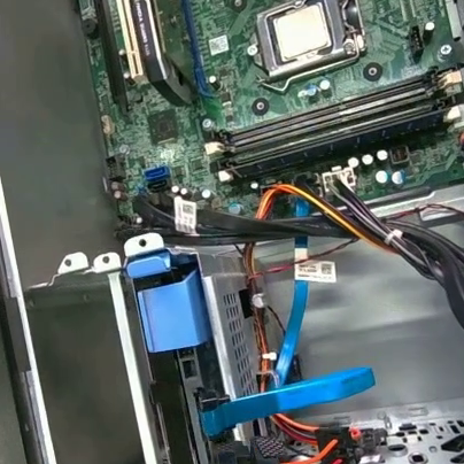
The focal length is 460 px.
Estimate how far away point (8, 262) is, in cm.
19.5
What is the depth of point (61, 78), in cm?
30.4
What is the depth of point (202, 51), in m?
0.325
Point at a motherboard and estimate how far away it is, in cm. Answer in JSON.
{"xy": [230, 98], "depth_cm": 31.9}
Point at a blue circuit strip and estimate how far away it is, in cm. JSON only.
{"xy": [291, 341], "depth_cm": 27.0}
